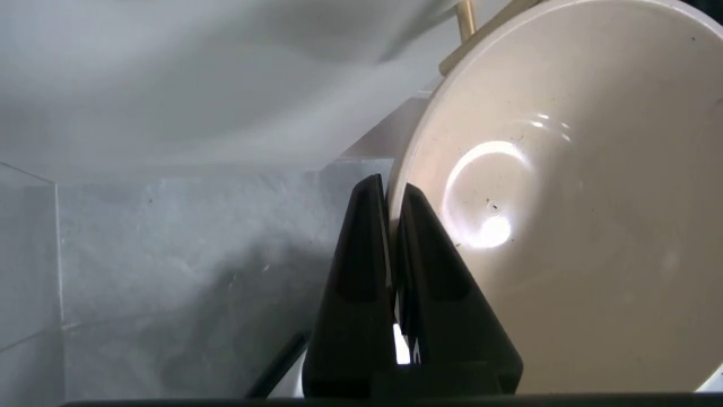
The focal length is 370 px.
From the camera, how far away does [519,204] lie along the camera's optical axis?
16.6cm

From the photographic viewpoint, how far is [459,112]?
0.14m

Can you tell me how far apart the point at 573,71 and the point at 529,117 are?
23 millimetres

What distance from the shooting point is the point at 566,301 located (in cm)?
15.9

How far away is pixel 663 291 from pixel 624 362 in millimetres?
32

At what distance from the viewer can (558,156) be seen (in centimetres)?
16.0

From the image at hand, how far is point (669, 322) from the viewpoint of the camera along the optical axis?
13.8 cm

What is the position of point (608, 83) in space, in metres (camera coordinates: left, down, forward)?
(-0.093, -0.047, 0.137)

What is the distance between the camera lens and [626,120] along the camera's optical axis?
144mm

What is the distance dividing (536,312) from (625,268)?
0.04 m

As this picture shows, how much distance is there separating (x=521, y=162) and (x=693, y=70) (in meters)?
0.06

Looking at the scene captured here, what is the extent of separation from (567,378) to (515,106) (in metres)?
0.11

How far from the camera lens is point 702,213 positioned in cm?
13.7

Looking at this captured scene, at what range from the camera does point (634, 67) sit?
0.423ft

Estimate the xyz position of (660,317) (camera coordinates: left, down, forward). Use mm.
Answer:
(-116, 42, 140)

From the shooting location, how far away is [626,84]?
0.14 meters

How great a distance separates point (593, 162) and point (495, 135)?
0.147 feet

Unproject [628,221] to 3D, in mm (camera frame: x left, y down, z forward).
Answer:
(-113, 5, 153)
